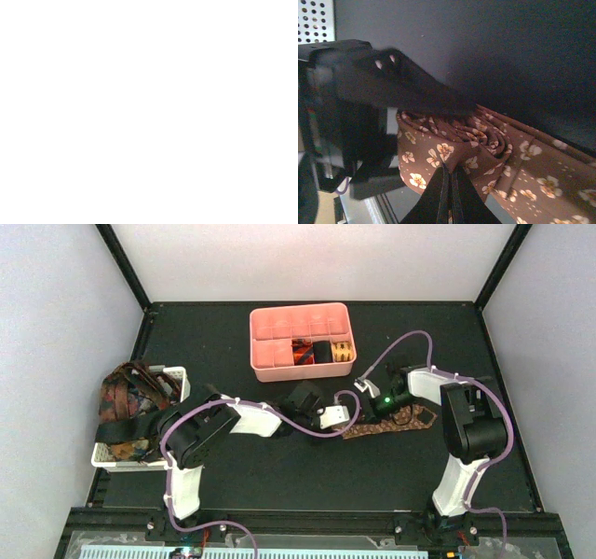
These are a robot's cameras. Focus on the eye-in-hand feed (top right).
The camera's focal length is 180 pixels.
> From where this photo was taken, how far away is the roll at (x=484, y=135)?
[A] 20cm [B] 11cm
B
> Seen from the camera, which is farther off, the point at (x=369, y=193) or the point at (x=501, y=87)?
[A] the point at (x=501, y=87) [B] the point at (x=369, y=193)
B
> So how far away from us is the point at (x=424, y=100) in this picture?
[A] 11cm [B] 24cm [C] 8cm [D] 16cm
A
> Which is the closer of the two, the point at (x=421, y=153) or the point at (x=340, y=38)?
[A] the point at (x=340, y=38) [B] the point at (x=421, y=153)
B
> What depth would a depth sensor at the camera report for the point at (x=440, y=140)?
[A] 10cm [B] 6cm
A
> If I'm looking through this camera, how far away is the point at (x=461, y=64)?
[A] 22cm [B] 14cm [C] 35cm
B
